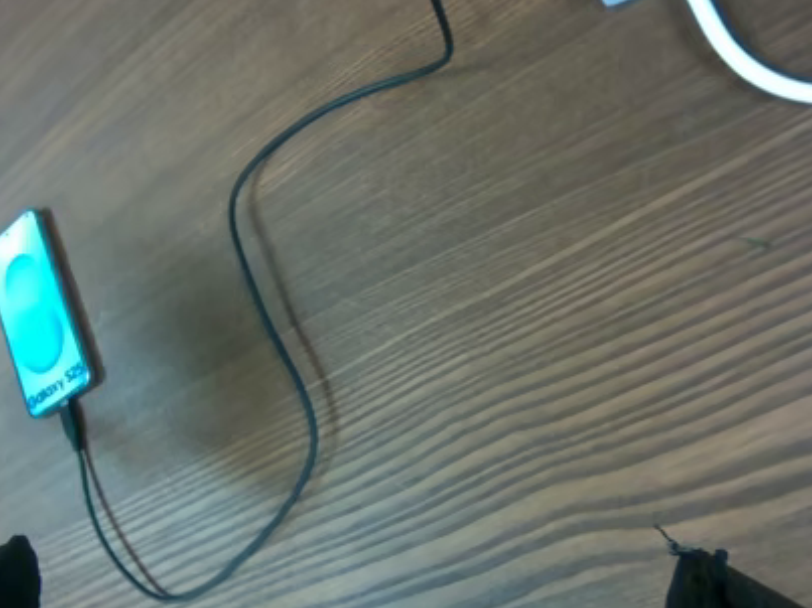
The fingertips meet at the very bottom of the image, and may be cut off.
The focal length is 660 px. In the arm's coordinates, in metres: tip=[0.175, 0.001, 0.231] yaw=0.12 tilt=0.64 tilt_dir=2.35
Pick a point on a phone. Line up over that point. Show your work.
Phone: pixel (41, 319)
Going straight down, the gripper lands at: (565, 441)
Offset right in the image ≈ -0.366 m
Offset up in the image ≈ 0.072 m
Image right, in the arm's axes = (cos(yaw), sin(yaw)) = (cos(0.12), sin(0.12)) = (0.993, 0.120)
Image up, in the arm's axes = (-sin(yaw), cos(yaw)) = (-0.120, 0.993)
Move = offset right × image right + offset up × image up = -0.366 × (0.993, 0.120) + 0.072 × (-0.120, 0.993) = (-0.372, 0.028) m
Target = tip + move = (0.175, 0.001) + (-0.372, 0.028) = (-0.197, 0.029) m
Distance to move = √((-0.372)² + 0.028²) = 0.373 m
Lined up before the move (within 0.02 m)? 0.373 ≥ 0.02, so no
